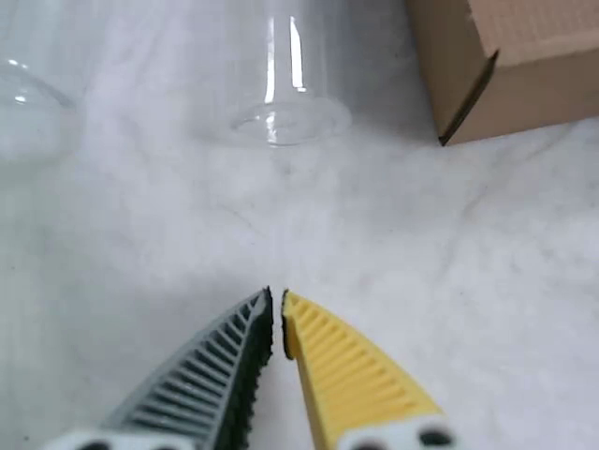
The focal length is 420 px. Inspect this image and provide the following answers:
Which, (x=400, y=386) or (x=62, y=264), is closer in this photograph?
(x=400, y=386)

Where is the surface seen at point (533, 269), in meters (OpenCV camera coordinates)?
(0.099, 0.020, 0.174)

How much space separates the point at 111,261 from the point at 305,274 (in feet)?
0.297

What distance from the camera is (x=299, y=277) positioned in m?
0.186

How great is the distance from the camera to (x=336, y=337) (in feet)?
0.367

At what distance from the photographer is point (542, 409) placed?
0.541ft

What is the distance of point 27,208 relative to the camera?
20.6cm

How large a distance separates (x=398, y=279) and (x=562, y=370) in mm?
71

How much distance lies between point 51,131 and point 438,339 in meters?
0.205

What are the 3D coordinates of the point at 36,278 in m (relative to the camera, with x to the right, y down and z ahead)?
(-0.118, 0.027, 0.201)

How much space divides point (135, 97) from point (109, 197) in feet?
0.172

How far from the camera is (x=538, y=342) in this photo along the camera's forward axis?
16.9 cm

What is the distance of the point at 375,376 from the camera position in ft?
0.319

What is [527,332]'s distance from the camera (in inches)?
6.69

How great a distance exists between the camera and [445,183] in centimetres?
18.5

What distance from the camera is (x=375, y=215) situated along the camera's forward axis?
186mm

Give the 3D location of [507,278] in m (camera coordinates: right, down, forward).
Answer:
(0.089, 0.024, 0.174)

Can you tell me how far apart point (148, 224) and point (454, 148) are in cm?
14.3

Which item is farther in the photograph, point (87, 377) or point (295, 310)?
point (87, 377)

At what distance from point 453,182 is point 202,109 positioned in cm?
11.9
